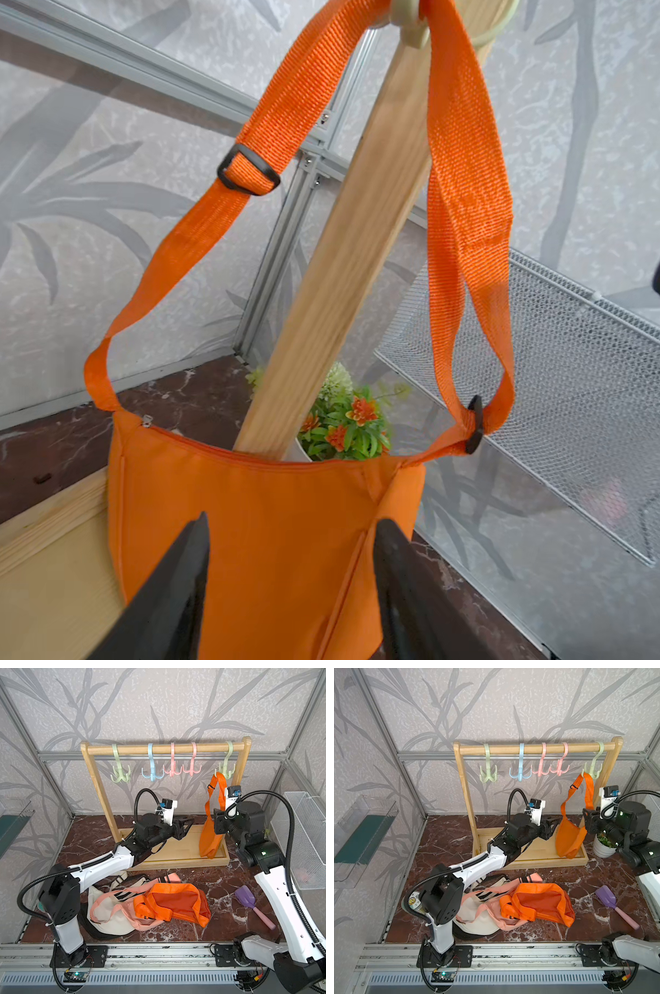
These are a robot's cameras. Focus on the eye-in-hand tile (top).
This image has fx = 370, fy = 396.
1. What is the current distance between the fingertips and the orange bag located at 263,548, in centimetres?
~20.5 centimetres.
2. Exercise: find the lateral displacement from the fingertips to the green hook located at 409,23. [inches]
2.0 inches right.
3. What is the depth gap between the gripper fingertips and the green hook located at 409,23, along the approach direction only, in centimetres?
~13.6 centimetres.
